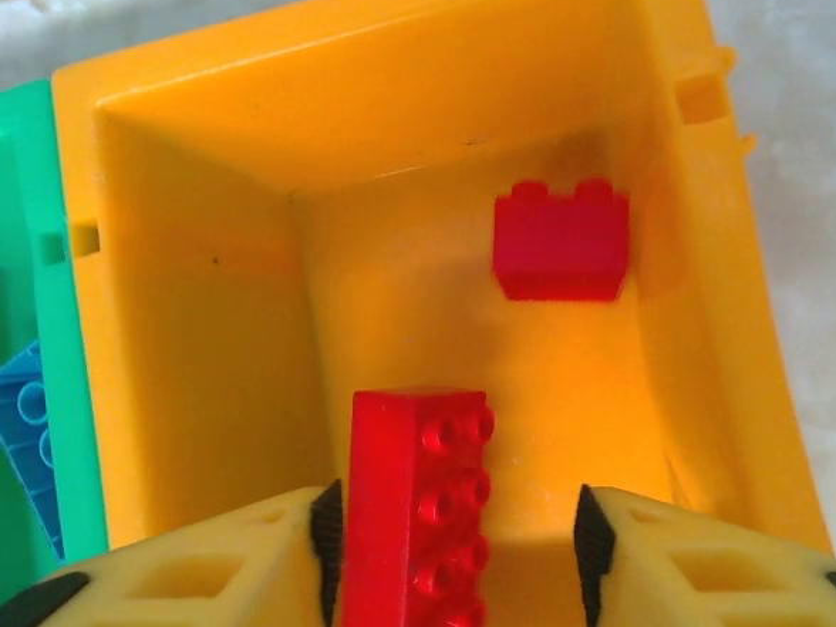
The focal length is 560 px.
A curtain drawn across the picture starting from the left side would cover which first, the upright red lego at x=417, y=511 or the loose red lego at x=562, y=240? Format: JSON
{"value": "the upright red lego"}
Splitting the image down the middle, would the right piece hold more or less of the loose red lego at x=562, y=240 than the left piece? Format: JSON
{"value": "more"}
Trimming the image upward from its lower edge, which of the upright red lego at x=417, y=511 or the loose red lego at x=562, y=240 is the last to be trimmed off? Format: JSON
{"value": "the loose red lego"}
